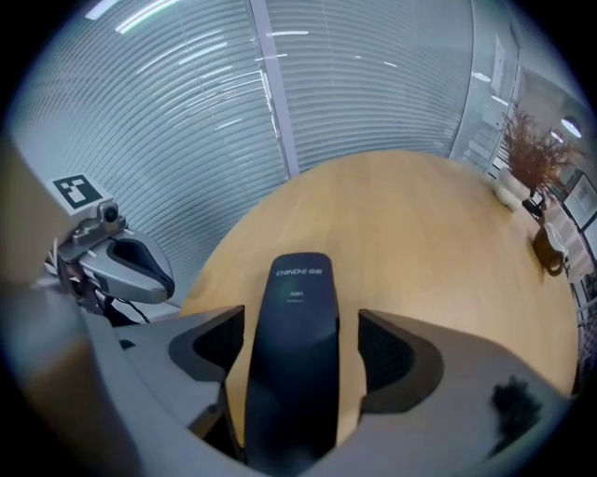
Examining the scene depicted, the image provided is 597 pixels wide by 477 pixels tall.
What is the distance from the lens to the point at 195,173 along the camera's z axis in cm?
33.6

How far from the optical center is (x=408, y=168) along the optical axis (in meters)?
0.262

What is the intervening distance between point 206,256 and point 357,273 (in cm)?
61.2

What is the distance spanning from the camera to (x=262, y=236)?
199 mm

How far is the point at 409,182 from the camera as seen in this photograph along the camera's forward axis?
22.8cm

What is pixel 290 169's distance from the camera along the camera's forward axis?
16.77 inches

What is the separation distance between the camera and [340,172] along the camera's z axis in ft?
0.904

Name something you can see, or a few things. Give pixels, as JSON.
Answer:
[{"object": "black telephone handset", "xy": [299, 354]}]

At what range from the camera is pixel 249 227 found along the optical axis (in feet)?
0.703

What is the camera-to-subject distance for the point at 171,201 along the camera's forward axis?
349mm

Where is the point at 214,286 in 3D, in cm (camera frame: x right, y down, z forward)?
(-10.9, 6.2, 15.9)

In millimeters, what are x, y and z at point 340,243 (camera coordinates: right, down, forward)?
(50, 7, 168)

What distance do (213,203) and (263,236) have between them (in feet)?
1.116

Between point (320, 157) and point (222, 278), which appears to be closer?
point (222, 278)

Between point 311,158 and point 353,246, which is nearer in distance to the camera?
point 353,246

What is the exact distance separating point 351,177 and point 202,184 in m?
0.413

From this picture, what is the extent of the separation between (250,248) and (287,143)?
341mm

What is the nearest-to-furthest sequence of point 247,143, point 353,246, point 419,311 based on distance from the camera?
1. point 419,311
2. point 353,246
3. point 247,143
